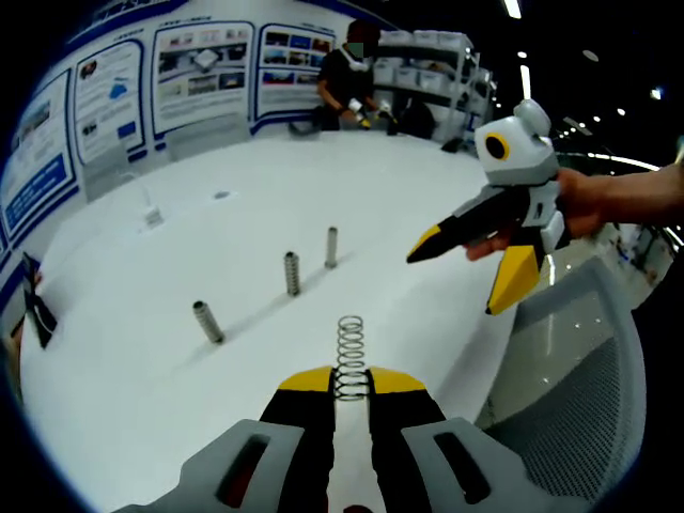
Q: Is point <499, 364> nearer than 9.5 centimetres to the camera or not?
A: No.
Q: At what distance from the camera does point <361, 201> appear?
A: 47.6 centimetres.
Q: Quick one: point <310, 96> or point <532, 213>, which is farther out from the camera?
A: Point <310, 96>.
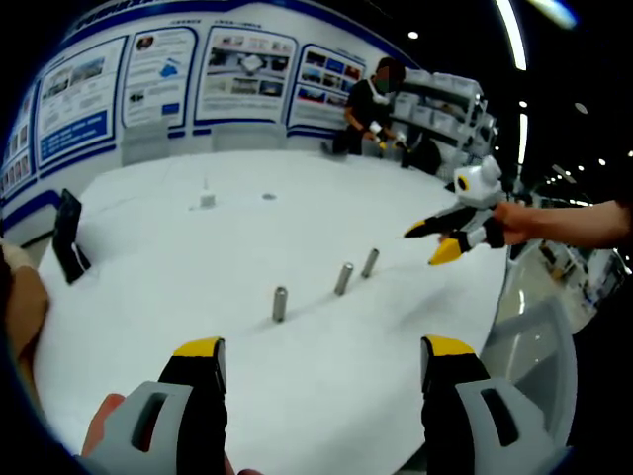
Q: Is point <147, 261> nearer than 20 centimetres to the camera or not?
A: No.
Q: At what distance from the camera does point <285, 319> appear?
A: 26.4 centimetres.
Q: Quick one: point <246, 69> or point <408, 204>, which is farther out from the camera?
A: Point <246, 69>.
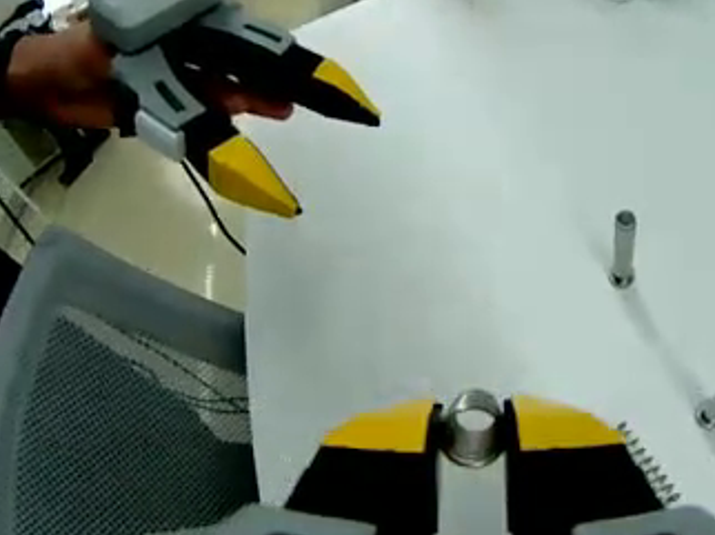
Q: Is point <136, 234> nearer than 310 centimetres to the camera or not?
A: Yes.
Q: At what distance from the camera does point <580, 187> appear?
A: 28.8 centimetres.
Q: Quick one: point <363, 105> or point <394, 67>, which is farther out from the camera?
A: Point <394, 67>.
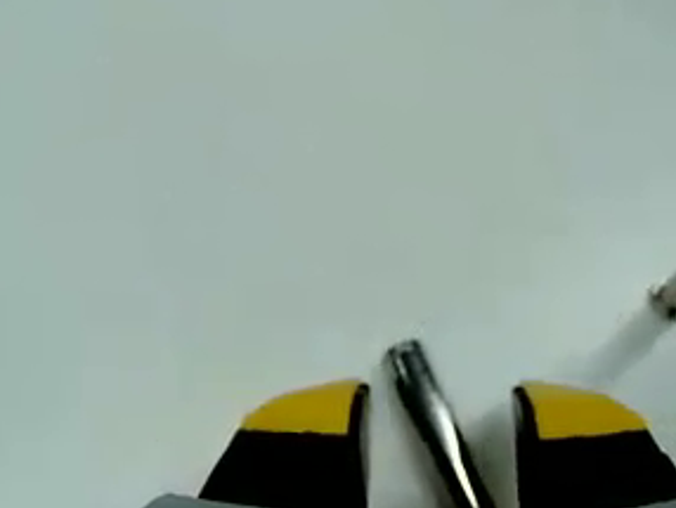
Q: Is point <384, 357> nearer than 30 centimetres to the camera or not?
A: Yes.
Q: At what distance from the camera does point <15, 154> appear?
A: 16.6 centimetres.
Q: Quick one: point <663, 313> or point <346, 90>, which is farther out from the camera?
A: Point <346, 90>.
